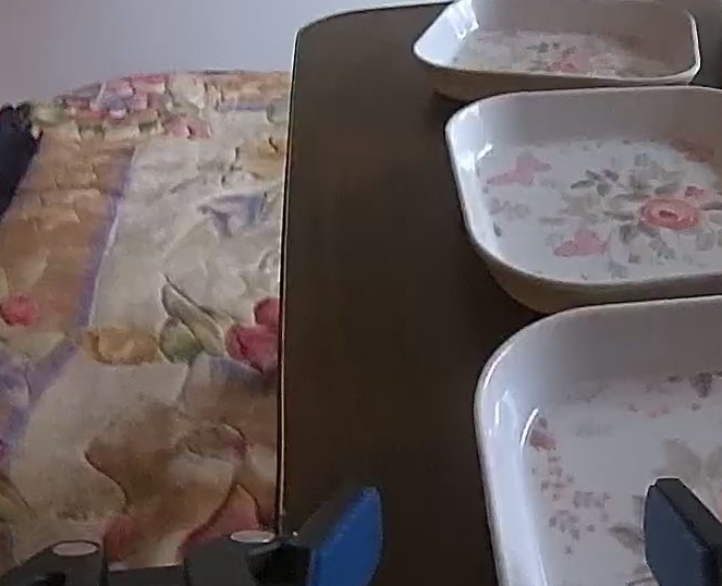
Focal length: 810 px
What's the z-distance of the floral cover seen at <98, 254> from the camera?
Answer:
approximately 83.9 centimeters
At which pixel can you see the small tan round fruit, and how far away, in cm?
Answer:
I can't tell, because I don't see any small tan round fruit.
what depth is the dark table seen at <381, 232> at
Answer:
approximately 28.6 centimeters
